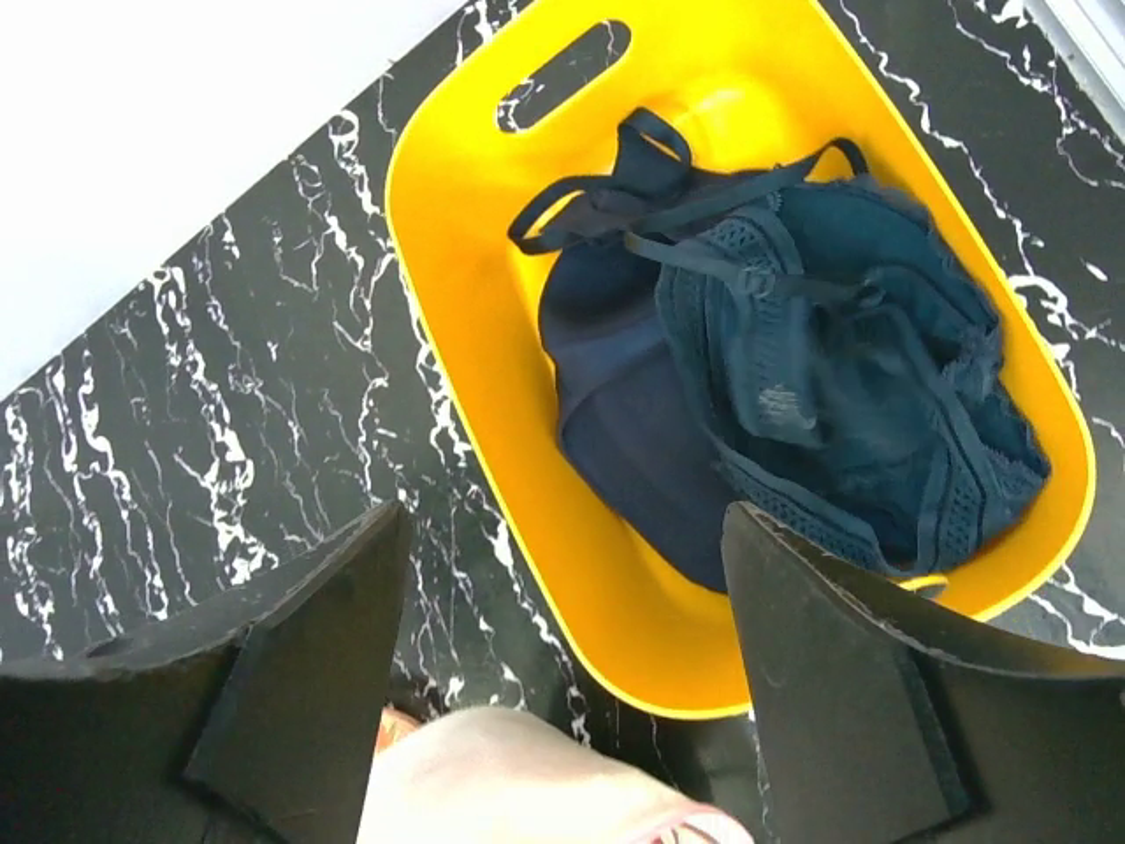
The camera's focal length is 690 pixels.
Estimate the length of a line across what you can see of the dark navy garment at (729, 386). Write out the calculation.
Physical size ≈ 19.9 cm
Opposite edges: (591, 484), (939, 239)
Size in the image = sqrt((939 - 591)^2 + (484 - 239)^2) = 426 px
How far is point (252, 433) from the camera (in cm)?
53.0
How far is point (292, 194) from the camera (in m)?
0.524
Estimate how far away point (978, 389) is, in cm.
26.6
